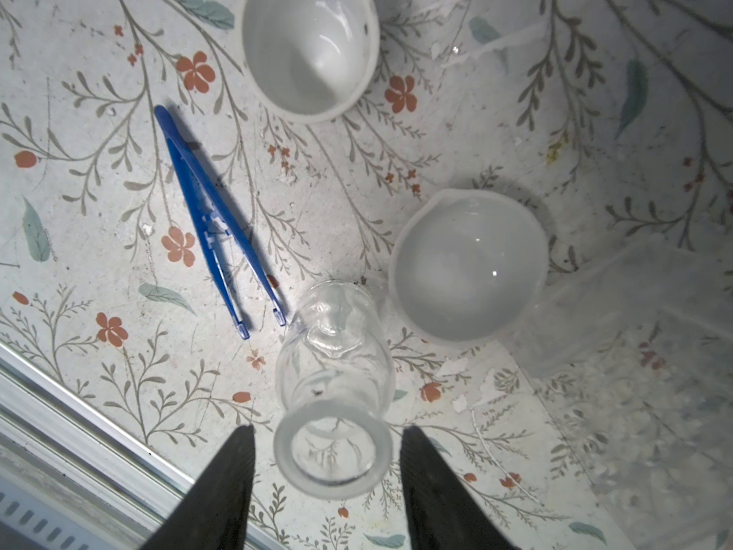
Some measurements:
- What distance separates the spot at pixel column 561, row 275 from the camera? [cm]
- Around 16.6 cm
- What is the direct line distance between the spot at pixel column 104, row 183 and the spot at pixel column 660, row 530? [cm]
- Around 37.9 cm
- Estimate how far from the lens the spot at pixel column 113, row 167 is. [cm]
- Around 13.0 cm
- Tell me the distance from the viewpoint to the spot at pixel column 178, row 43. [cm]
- Around 11.8 cm
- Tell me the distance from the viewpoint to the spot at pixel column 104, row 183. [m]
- Around 0.132 m
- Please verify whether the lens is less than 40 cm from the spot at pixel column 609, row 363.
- Yes
